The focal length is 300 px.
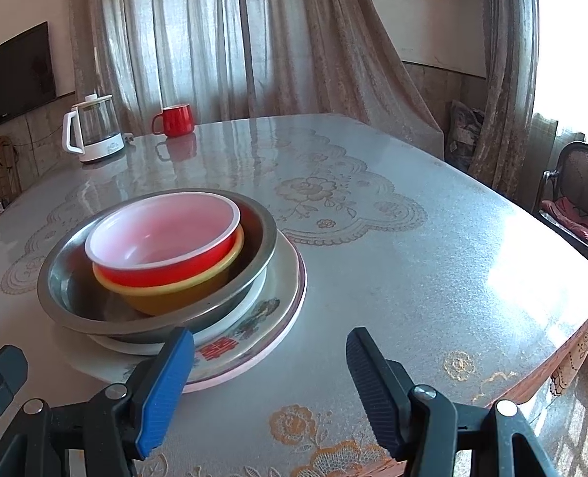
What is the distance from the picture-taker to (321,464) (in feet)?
0.432

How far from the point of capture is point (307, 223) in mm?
350

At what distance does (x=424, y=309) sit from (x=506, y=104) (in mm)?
2404

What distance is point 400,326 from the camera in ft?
0.716

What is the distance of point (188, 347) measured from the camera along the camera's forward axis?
10.1cm

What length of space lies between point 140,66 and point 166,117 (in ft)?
4.037

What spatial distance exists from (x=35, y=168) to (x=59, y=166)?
1594 mm

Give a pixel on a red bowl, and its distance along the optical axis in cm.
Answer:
(163,247), 23.2 cm

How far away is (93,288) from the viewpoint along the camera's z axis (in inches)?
7.76

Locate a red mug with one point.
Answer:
(175,120)

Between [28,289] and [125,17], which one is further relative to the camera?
[125,17]

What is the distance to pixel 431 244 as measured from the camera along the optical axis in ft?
1.027

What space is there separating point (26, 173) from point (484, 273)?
263.5 cm

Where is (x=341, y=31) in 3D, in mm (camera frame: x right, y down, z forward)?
(327, -1314, 1573)

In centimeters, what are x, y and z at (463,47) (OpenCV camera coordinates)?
(159.8, -175.9, 204.2)

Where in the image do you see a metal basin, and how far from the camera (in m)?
(55, 296), 0.145 m

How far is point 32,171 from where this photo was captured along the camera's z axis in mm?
1600

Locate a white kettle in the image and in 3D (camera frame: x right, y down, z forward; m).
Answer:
[92, 135], at (-0.512, -0.276, 0.618)

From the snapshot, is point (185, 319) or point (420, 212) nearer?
point (185, 319)

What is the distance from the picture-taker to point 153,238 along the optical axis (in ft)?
0.763

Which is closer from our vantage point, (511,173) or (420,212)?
(420,212)

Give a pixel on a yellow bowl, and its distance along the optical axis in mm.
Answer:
[173,296], 169 mm
